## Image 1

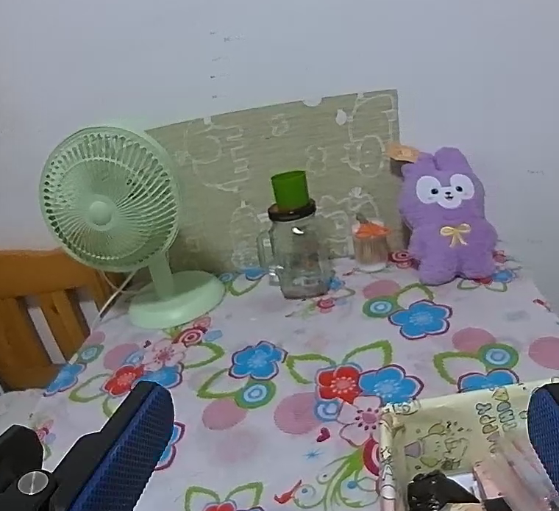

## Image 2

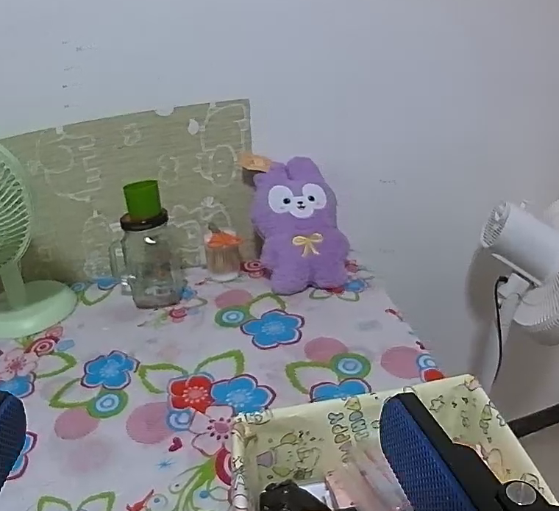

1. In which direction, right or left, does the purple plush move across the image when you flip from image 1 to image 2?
left
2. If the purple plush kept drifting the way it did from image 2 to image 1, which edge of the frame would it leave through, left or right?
right
